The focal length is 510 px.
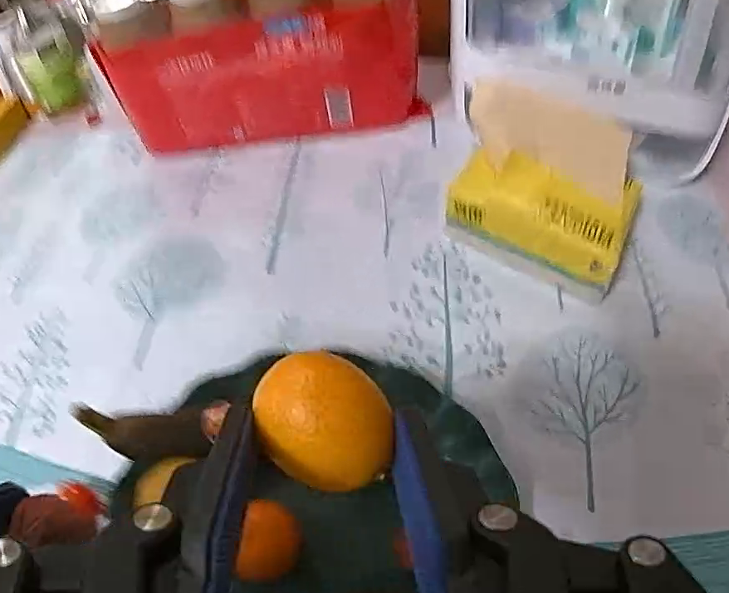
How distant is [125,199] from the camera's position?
0.454m

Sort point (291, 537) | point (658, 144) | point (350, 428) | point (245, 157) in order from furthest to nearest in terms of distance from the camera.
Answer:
point (245, 157)
point (658, 144)
point (291, 537)
point (350, 428)

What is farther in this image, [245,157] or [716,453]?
[245,157]

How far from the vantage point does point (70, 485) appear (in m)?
0.272

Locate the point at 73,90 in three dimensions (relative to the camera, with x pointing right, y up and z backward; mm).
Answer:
(-373, 268, -540)

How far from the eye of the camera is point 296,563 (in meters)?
0.259

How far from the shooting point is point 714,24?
0.281 m

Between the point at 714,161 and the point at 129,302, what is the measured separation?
583 millimetres

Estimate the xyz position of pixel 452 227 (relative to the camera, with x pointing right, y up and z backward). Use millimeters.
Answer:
(68, 53, -384)

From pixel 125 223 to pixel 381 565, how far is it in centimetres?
36.6

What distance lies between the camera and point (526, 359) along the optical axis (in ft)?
1.083

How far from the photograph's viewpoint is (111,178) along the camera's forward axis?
47.5 cm

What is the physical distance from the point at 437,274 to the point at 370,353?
81 millimetres

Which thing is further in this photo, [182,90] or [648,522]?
[182,90]

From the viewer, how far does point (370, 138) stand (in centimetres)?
47.2

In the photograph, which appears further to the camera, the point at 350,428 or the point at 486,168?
the point at 486,168

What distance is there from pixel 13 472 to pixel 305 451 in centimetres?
33.3

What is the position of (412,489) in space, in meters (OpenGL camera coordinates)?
(0.010, -0.038, -0.096)

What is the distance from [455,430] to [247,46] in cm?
33.0

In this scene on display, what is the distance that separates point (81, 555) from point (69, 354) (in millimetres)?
348

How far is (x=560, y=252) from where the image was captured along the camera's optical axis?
336 millimetres

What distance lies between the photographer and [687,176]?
396mm

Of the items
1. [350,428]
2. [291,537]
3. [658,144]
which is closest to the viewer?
[350,428]
